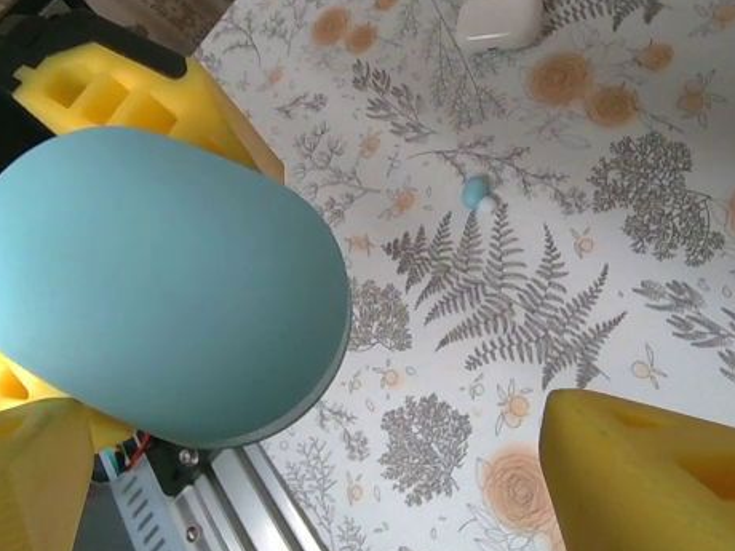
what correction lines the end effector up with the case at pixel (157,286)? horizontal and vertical Aiming the tool tip at the case at pixel (157,286) without moving forward requires 0.8 in to the left and 1.0 in up.
